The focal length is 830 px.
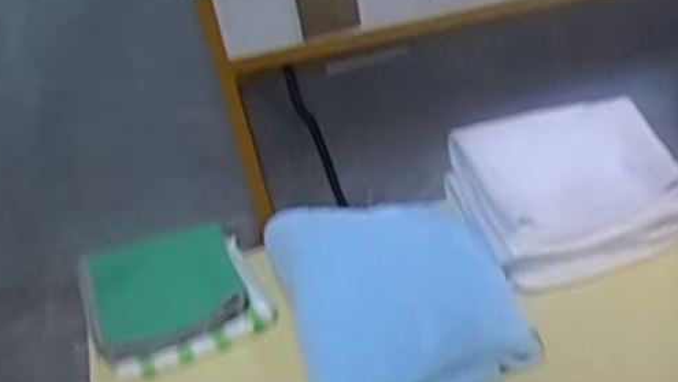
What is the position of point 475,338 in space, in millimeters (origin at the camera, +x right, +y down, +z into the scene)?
(103, 111, 608)

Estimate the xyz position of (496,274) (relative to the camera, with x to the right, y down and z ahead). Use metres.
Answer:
(0.129, 0.068, 0.662)

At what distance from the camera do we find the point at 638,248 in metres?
0.668

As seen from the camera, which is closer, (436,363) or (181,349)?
(436,363)

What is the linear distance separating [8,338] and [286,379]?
4.527 ft

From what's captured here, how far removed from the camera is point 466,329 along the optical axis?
61.6cm

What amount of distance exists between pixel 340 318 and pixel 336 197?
1.477 metres

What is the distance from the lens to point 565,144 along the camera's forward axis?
28.04 inches

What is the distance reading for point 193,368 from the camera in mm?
655

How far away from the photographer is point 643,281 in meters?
0.683

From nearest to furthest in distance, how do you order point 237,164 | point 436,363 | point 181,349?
point 436,363, point 181,349, point 237,164

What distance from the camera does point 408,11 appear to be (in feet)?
4.084

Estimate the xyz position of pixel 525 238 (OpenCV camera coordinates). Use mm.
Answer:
(149, 38, 647)

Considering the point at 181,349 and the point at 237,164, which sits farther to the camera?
the point at 237,164

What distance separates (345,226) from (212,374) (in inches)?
6.47

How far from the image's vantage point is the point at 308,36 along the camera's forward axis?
1.253 m

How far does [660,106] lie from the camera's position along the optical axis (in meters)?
1.994

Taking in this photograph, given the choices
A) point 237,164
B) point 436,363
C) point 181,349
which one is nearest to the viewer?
point 436,363

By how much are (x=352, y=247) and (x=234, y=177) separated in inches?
47.16

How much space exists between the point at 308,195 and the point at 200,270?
1301mm

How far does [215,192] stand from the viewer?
1.854 m

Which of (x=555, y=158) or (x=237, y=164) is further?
(x=237, y=164)

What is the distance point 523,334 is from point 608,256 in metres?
0.115
